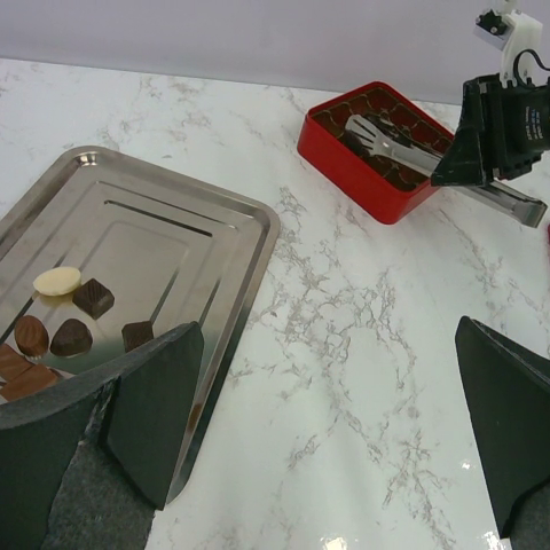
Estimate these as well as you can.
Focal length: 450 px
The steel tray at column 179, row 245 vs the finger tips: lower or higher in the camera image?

higher

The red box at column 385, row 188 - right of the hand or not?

yes

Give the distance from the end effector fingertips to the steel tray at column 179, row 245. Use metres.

0.383

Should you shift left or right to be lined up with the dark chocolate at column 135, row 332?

left

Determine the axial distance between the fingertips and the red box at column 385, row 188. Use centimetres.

36.1

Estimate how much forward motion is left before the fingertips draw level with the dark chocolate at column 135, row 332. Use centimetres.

14.0

